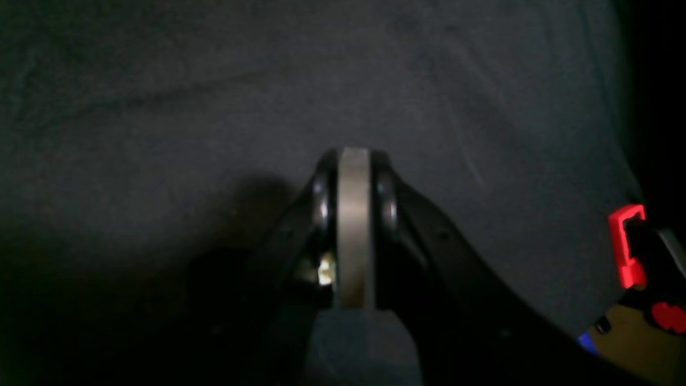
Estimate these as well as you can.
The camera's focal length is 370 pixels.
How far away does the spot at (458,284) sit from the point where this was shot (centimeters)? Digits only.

6.6

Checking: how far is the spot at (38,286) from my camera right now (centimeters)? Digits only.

12.9

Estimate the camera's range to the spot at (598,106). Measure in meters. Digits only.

0.240

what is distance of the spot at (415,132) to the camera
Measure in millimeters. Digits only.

186

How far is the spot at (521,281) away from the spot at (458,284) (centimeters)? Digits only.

17.5

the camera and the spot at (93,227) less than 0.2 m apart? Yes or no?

Yes

